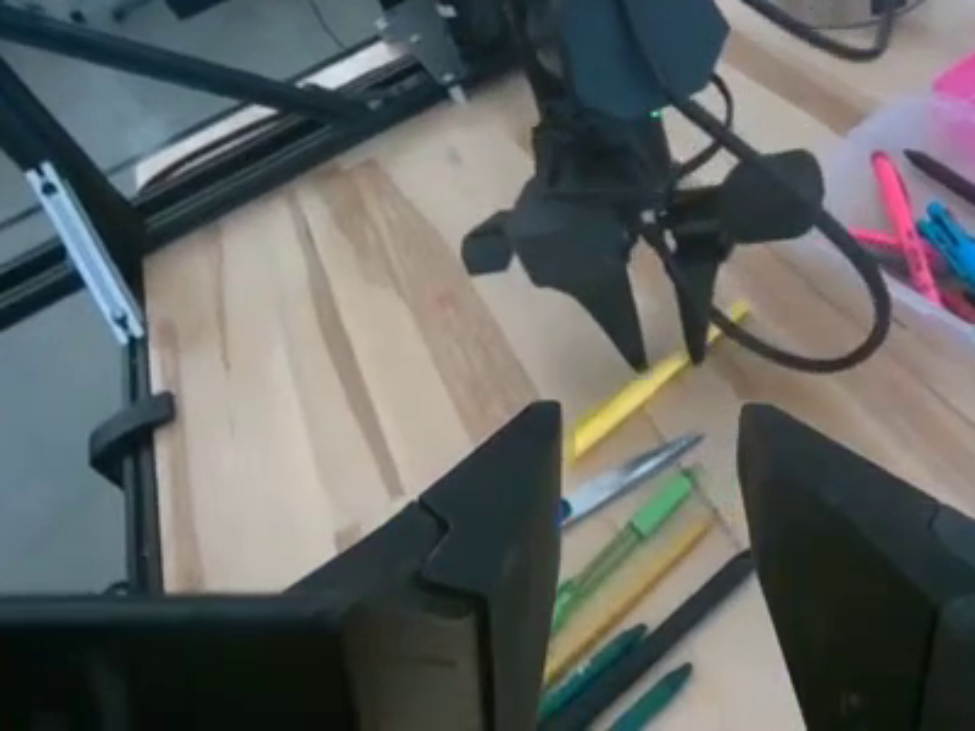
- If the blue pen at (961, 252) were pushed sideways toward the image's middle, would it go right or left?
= left
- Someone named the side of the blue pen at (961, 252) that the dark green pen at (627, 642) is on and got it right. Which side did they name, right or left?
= left
